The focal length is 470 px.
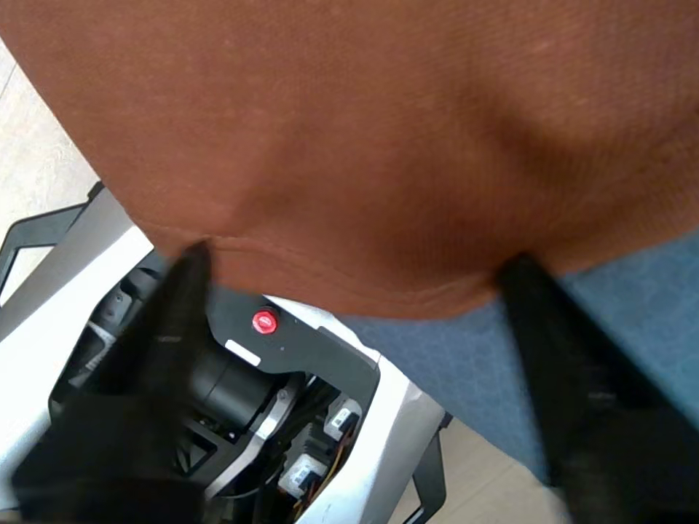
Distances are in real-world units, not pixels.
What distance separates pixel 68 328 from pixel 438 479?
1.523 ft

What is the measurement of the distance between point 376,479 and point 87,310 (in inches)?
14.53

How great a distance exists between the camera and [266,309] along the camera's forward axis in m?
0.46

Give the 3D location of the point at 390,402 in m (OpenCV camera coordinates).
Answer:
(0.042, 0.148, 0.497)

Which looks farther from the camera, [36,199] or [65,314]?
[36,199]

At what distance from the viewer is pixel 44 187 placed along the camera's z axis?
68.3cm

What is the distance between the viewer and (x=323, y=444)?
1.918 feet

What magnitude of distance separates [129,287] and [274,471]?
29.6 centimetres

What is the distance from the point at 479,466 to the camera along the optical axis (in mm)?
742

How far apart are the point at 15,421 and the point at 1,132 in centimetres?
43.6

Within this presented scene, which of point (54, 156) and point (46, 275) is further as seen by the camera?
point (54, 156)

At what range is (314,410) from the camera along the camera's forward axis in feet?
1.93

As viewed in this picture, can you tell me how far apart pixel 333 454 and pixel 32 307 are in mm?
390

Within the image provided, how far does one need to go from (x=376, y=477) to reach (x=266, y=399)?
5.99 inches

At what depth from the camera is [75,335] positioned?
49.5 cm

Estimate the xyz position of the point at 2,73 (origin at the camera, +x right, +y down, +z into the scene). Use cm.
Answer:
(-51.7, -28.2, 65.3)

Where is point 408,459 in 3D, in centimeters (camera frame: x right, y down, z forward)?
(6.6, 22.4, 53.6)

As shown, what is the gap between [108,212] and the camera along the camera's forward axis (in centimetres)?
44.2

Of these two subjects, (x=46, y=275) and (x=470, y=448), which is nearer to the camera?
(x=46, y=275)

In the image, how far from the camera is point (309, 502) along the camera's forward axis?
546mm

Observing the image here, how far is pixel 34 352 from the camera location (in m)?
0.50
